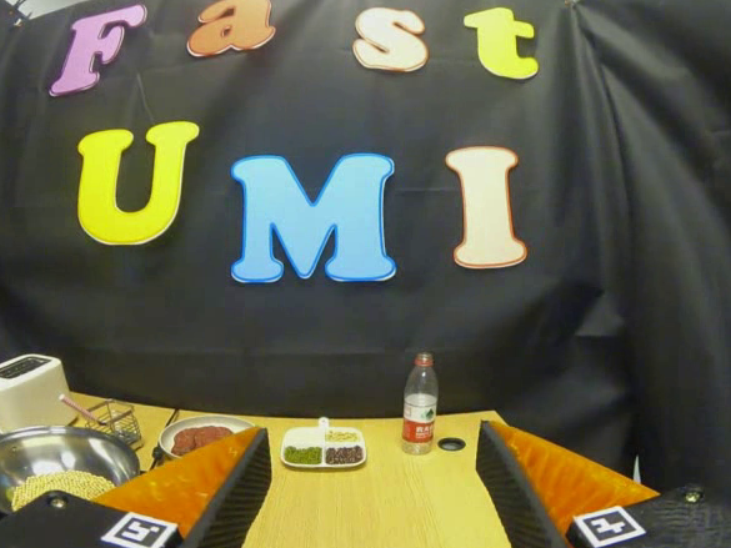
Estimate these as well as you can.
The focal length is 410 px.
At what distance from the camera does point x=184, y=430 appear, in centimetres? Approx. 70.5 centimetres.
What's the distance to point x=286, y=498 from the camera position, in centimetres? Approx. 54.6 centimetres.
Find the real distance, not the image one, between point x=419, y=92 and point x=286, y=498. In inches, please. Approx. 39.4 inches.
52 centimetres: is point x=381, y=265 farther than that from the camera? Yep.
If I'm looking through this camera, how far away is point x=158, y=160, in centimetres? Approx. 82.1 centimetres.
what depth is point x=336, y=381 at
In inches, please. Approx. 34.3 inches.
